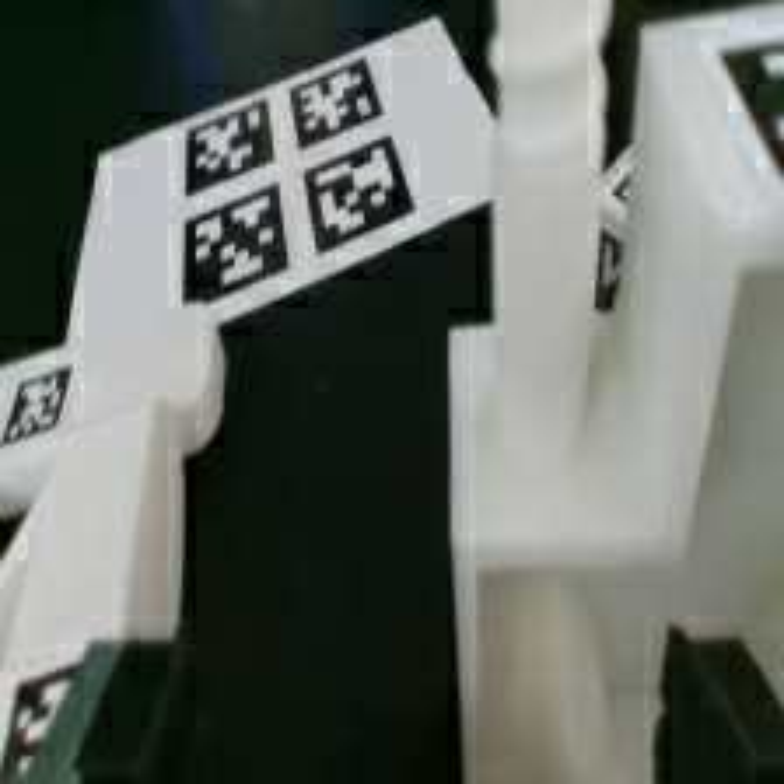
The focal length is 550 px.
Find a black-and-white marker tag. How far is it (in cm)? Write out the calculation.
Location: (344, 99)
Opposite edges: (294, 120), (371, 87)
Apparent size = √((371 - 294)² + (120 - 87)²) = 84 px
True size ≈ 4.5 cm
Distance from the camera = focal length × true size / apparent size = 550 × 4.5 / 84 = 29.5 cm
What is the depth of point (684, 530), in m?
0.080
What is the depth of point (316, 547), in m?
0.177
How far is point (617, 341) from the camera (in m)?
0.097
